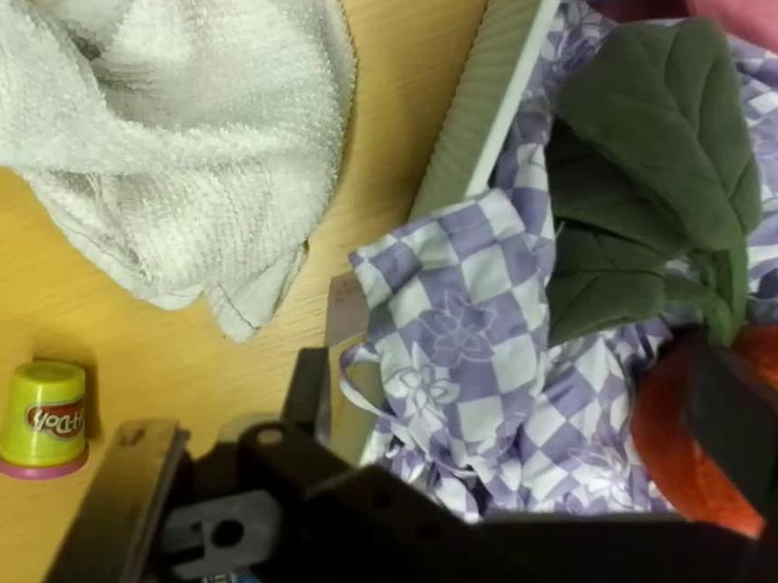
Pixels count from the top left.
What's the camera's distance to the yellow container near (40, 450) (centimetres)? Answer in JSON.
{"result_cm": 36.2}

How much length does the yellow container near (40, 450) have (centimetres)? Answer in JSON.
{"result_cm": 6.6}

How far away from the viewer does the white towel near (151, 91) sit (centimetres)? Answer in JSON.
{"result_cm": 28.1}

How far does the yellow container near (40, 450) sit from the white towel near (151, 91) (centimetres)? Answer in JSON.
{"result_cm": 21.1}

